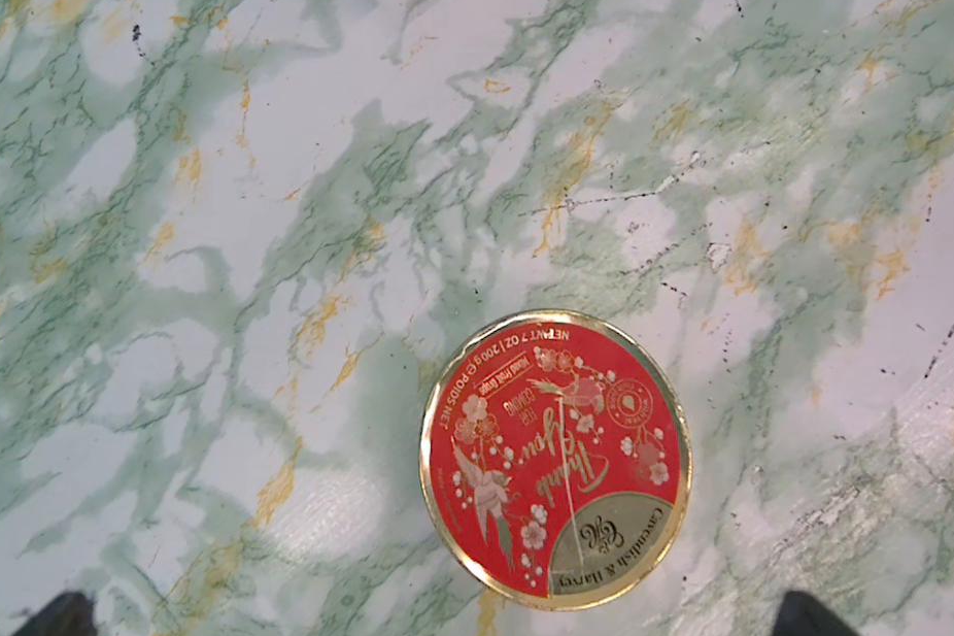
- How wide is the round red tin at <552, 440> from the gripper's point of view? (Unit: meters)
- 0.10 meters
